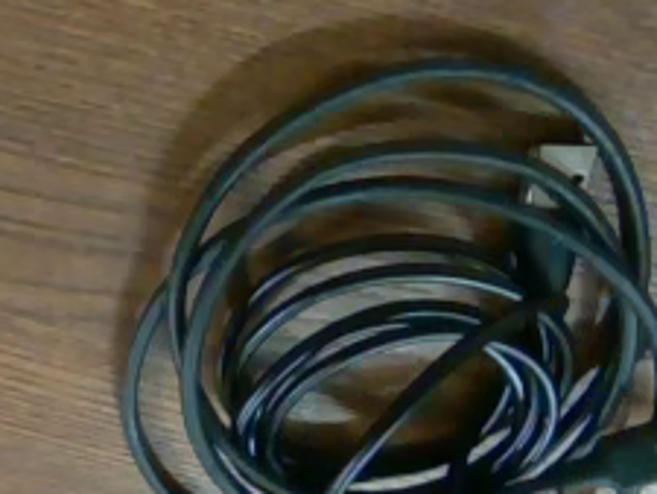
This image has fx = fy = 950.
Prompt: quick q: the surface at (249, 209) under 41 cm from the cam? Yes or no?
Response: Yes

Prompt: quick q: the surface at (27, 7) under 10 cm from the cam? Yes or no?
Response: No

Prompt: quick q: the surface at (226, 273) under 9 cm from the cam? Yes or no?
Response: No

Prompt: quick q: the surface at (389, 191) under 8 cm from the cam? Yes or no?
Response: No

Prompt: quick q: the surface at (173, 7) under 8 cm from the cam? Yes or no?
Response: No

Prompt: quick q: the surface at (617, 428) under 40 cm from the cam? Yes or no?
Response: Yes

